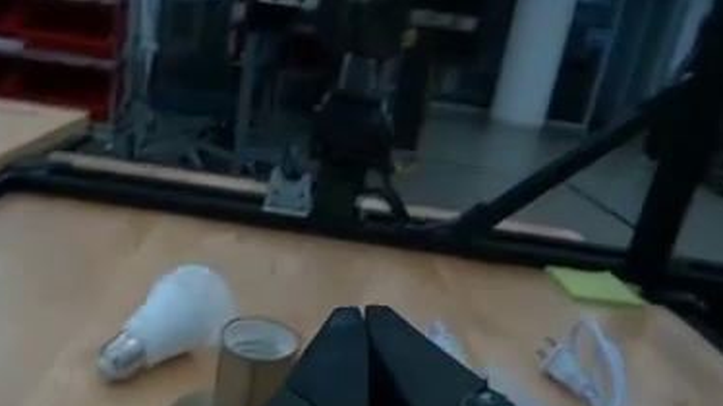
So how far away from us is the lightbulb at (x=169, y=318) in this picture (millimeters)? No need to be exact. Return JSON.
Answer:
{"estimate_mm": 395}
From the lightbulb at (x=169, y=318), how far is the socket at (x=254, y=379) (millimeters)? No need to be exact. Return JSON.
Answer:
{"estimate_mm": 121}
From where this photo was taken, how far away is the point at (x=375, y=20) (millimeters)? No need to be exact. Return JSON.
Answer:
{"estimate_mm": 461}
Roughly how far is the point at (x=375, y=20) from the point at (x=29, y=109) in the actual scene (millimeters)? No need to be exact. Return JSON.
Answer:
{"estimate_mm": 836}
